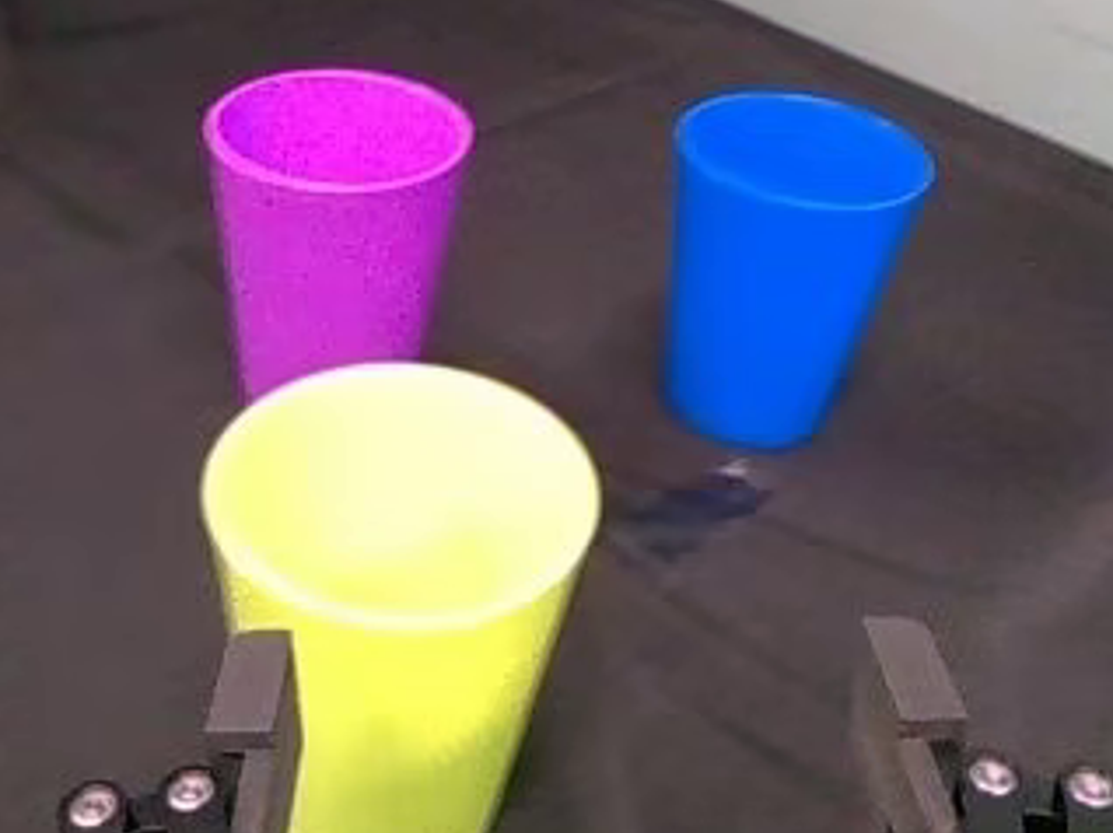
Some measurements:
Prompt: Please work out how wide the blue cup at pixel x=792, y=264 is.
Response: 2.2 inches

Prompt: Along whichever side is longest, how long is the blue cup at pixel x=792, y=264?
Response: 3.8 inches

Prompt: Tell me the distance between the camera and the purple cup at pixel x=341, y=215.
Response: 12.3 inches

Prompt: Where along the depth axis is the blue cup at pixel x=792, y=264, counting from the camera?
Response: 13.2 inches

